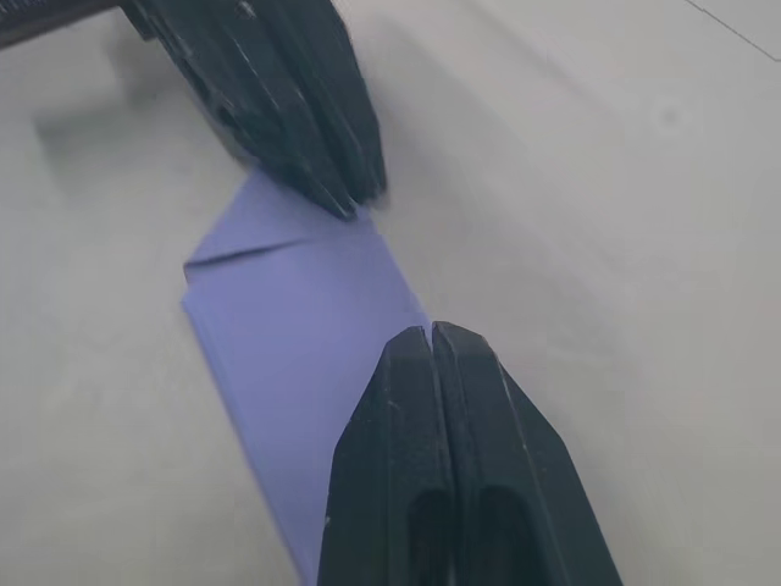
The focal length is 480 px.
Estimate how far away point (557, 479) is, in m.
0.06
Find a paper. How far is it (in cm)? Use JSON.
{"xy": [297, 299], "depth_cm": 10.9}
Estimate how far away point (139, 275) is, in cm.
11.0
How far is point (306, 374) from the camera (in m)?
0.10
